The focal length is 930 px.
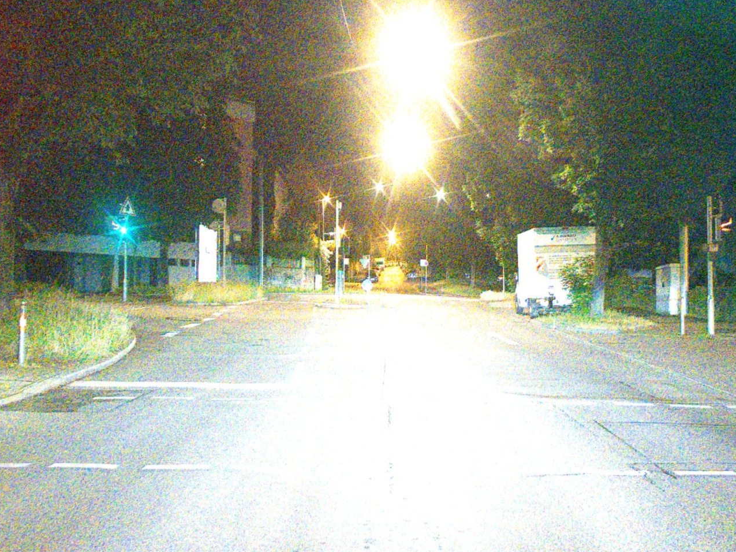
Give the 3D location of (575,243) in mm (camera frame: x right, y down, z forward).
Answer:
(7043, -1028, 31335)

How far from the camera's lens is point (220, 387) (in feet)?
41.3

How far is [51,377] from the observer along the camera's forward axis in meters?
12.7

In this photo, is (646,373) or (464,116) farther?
(464,116)

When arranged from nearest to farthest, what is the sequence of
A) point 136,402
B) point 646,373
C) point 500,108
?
point 136,402, point 646,373, point 500,108

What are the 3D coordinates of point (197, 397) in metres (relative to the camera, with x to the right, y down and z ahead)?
(-2.10, 1.43, 11.63)

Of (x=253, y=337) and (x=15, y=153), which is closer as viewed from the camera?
(x=15, y=153)

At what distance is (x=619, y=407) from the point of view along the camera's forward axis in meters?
10.8

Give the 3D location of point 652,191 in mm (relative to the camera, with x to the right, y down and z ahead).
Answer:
(8405, -2369, 27118)

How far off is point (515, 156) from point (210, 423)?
34.8m

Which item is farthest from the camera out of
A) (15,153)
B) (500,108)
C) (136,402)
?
(500,108)

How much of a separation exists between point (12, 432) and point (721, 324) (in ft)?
74.4

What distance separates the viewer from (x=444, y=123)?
148 feet

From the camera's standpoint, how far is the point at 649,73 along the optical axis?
80.7 ft

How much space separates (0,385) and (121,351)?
14.2 ft

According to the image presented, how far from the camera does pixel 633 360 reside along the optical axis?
56.7 feet

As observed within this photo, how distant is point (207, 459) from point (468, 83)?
38.2 m

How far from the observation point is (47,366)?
13822mm

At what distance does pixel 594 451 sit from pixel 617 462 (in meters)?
0.53

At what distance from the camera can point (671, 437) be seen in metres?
8.87

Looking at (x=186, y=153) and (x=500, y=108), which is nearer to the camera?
(x=500, y=108)

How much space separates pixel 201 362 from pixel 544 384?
5.90 meters

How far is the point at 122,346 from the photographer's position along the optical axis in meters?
16.8
